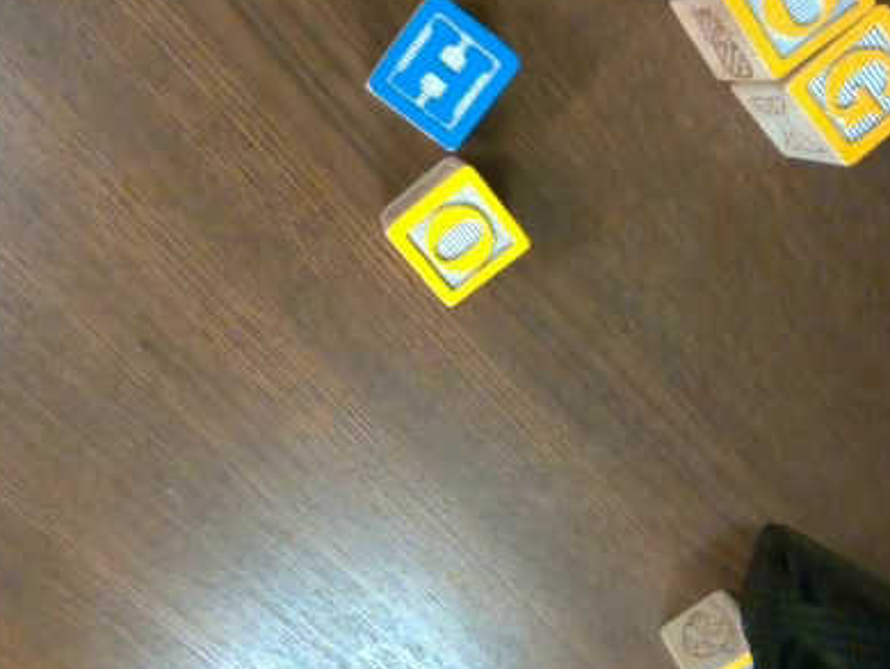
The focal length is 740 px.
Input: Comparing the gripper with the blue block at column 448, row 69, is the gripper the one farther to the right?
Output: no
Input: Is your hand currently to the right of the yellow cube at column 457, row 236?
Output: no
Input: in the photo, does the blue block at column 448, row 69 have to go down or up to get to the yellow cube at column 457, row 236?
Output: down
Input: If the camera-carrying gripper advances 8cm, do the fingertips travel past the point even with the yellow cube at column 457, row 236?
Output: no
